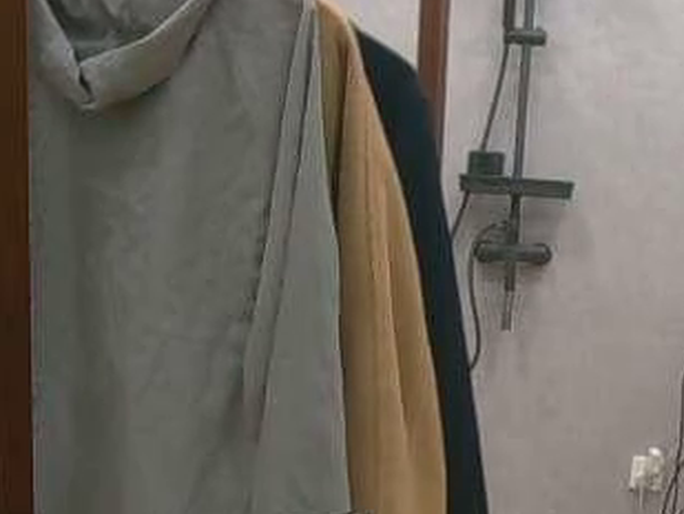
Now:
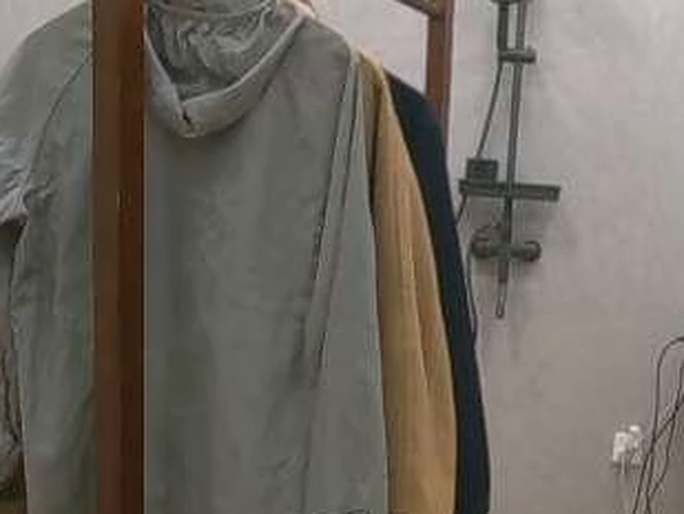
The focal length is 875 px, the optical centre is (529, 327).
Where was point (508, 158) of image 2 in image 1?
[515, 150]
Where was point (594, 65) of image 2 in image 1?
[611, 47]
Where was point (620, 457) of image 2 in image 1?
[639, 483]
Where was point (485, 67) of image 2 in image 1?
[490, 49]
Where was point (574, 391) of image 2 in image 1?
[588, 409]
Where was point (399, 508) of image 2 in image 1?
out of view
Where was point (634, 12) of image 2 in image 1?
out of view
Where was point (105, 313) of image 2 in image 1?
out of view
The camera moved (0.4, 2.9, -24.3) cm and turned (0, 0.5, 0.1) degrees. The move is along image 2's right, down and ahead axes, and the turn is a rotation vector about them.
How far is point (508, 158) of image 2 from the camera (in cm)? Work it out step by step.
In image 1: (515, 150)
Lens distortion: small
Corrected for the turn = (515, 150) rotated by (0, -0.5, -0.1) degrees = (507, 150)
Parallax in y = 150 - 158 = -8 px, too small to triangulate
Depth ≈ 240.6 cm
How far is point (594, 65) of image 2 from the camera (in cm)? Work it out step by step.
In image 1: (611, 47)
Lens distortion: small
Corrected for the turn = (611, 47) rotated by (0, -0.5, -0.1) degrees = (603, 47)
Parallax in y = 47 - 65 = -18 px
Pixels from centre = 47 - 327 = -280 px
Depth = (focal length × move down - pixels from centre × move ahead) / parallax = (875 × 2.9 - (-280) × (-24.3)) / (-18) = (2537.5 - 6804) / (-18) = -4266.5 / (-18) = 237.0 cm
